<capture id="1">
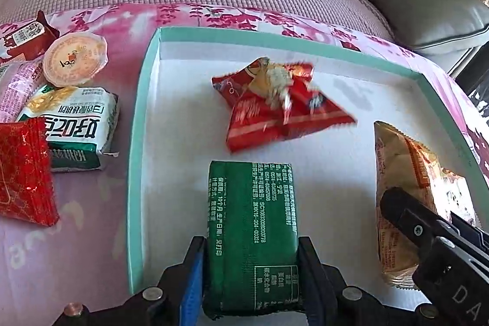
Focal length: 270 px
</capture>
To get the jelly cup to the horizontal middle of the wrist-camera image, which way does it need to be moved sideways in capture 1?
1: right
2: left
1

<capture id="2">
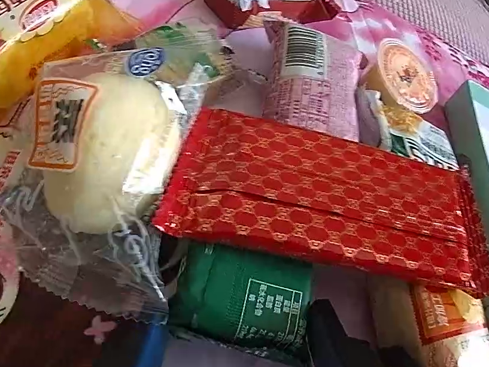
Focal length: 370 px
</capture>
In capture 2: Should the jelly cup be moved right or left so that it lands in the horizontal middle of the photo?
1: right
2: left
2

